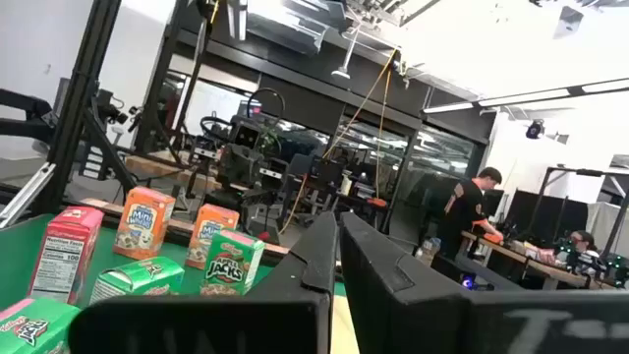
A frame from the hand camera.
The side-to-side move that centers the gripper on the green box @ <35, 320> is nine inches to the left.
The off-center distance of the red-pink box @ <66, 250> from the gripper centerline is eleven inches to the left.
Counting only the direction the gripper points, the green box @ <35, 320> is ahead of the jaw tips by four inches.
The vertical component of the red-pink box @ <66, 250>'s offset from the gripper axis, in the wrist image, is six inches down.
